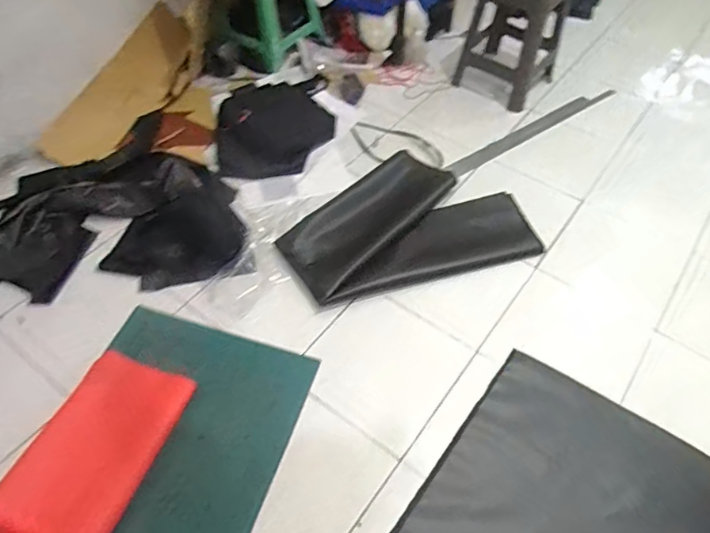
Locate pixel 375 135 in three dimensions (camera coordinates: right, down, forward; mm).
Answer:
(90, -548, 2181)

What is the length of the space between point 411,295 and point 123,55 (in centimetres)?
174.0

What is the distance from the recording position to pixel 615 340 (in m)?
1.554

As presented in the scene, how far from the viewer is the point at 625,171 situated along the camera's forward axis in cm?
207.3

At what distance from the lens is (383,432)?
1346 millimetres

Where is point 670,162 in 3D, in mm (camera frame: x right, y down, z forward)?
(1359, -442, 2203)

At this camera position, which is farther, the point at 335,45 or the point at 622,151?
the point at 335,45

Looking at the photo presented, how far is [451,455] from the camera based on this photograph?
129.9 centimetres

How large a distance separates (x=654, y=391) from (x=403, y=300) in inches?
30.12

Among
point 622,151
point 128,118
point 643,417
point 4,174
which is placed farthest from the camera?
point 128,118

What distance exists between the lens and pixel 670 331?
157.5 centimetres

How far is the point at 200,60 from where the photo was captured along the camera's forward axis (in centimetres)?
235.2

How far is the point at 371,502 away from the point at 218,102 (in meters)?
1.723

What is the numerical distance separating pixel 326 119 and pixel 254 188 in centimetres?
41.3

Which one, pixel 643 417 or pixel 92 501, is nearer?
pixel 92 501

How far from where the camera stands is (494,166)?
203.9 centimetres

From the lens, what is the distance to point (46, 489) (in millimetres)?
1224

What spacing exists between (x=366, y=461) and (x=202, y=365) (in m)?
0.528

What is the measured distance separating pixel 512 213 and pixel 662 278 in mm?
541

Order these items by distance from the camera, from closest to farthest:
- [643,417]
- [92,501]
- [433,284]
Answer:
1. [92,501]
2. [643,417]
3. [433,284]

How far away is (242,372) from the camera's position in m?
1.434

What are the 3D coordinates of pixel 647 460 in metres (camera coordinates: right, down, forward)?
(0.773, 0.514, 1.312)

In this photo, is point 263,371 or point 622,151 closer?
point 263,371
